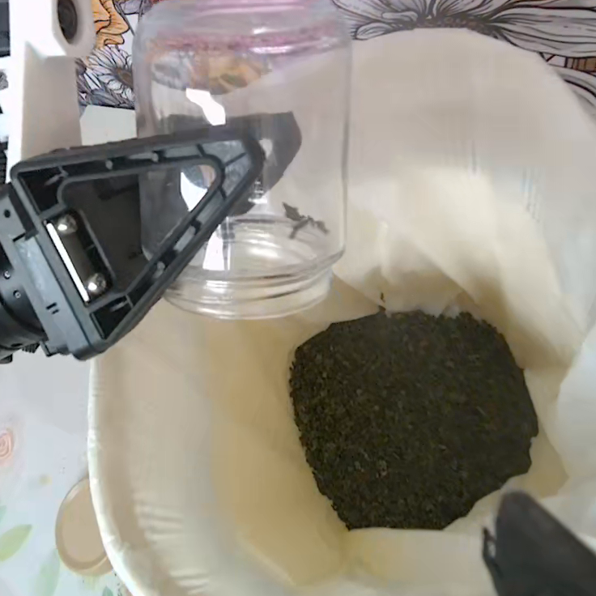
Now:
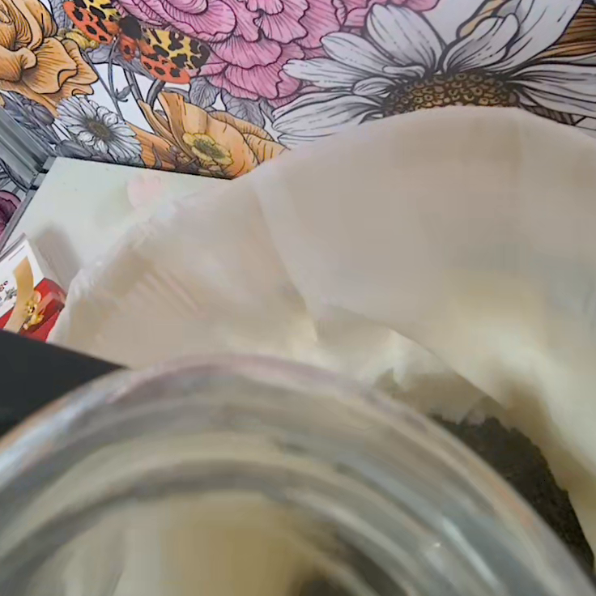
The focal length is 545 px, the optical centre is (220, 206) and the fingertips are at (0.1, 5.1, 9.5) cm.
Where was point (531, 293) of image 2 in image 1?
[486, 186]
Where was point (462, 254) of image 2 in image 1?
[433, 157]
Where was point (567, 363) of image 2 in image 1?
[515, 244]
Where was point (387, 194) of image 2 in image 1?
[370, 100]
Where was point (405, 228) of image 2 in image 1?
[384, 130]
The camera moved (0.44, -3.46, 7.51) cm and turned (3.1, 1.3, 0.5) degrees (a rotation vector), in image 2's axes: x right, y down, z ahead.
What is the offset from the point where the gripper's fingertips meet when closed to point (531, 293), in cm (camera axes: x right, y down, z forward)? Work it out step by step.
In image 1: (486, 186)
Lens distortion: small, but non-square pixels can throw off triangulation
Depth ~ 25.9 cm
Right of the camera ~ 14.8 cm
Down from the camera ~ 3.8 cm
From the fingertips = (right, down, depth) - fingertips = (14.8, 3.8, 25.9) - (0.1, 5.1, 9.5) = (14.7, -1.3, 16.4) cm
Between the fingers? no
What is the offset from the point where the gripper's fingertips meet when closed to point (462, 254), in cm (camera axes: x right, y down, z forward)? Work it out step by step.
In image 1: (433, 157)
Lens distortion: small, but non-square pixels can throw off triangulation
Depth ~ 25.8 cm
Right of the camera ~ 11.5 cm
Down from the camera ~ 2.1 cm
From the fingertips = (right, down, depth) - fingertips = (11.5, 2.1, 25.8) - (0.1, 5.1, 9.5) = (11.4, -3.0, 16.3) cm
Between the fingers? no
